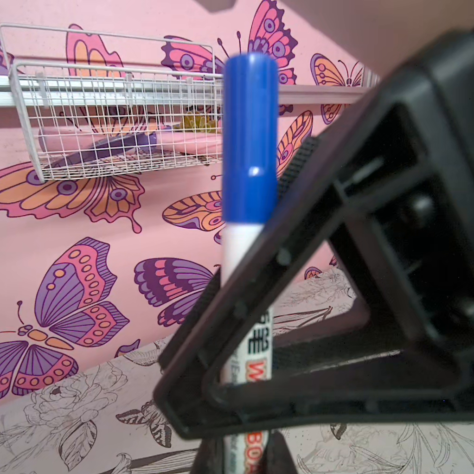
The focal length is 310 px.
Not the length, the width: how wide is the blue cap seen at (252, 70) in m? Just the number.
0.01
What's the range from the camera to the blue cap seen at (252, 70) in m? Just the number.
0.06
